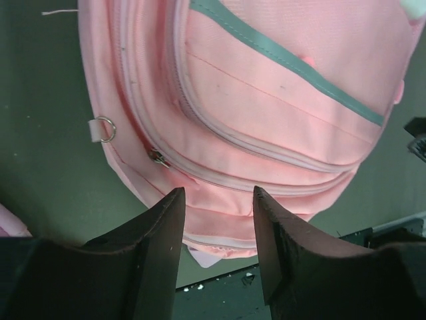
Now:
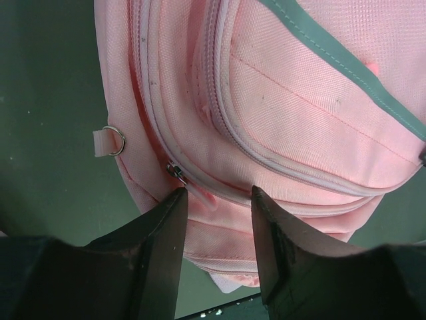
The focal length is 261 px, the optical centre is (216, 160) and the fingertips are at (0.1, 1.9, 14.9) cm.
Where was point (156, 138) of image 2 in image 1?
[139, 127]
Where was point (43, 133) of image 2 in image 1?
[40, 133]
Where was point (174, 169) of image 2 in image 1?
[156, 155]
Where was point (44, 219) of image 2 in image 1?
[44, 205]
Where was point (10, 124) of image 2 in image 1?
[13, 126]
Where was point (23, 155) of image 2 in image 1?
[25, 152]
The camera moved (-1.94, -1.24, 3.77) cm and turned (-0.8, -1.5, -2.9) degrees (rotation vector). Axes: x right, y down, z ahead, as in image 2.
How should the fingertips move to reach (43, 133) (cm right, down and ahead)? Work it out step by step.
Match in image 1: (40, 133)
Lens distortion: small
With the camera's turn undone = (40, 133) rotated by (0.8, 1.5, 2.9) degrees = (51, 121)
Shift in y = 121 - 133 = -12 px
Pixels from centre = 121 - 160 = -39 px
Depth = (focal length · move down - pixels from centre · move ahead) / shift = (261 · (-1.24) - (-39) · 3.77) / (-12) = (-323.64 - (-147.03)) / (-12) = -176.61 / (-12) = 14.7 cm
Right of the camera = (x - centre x) · depth / focal length = (43 - 216) · 14.7 / 261 = -9.7 cm
Down from the camera = (y - centre y) · depth / focal length = (133 - 160) · 14.7 / 261 = -1.5 cm
From the fingertips = (right, down, depth) - fingertips = (-9.7, -1.5, 14.7) - (0.1, 1.9, 14.9) = (-9.8, -3.4, -0.2) cm
Is that point where the fingertips would close? no
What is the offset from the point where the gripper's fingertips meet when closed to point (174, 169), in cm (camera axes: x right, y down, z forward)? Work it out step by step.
Match in image 1: (156, 155)
Lens distortion: small
With the camera's turn undone = (156, 155) rotated by (0.8, 1.5, 2.9) degrees = (164, 149)
Shift in y = 149 - 169 = -20 px
Pixels from centre = 149 - 160 = -11 px
Depth = (focal length · move down - pixels from centre · move ahead) / shift = (261 · (-1.24) - (-11) · 3.77) / (-20) = (-323.64 - (-41.47)) / (-20) = -282.17 / (-20) = 14.1 cm
Right of the camera = (x - centre x) · depth / focal length = (174 - 216) · 14.1 / 261 = -2.3 cm
Down from the camera = (y - centre y) · depth / focal length = (169 - 160) · 14.1 / 261 = 0.5 cm
From the fingertips = (right, down, depth) - fingertips = (-2.3, 0.5, 14.1) - (0.1, 1.9, 14.9) = (-2.4, -1.4, -0.8) cm
Is that point where the fingertips would close? maybe
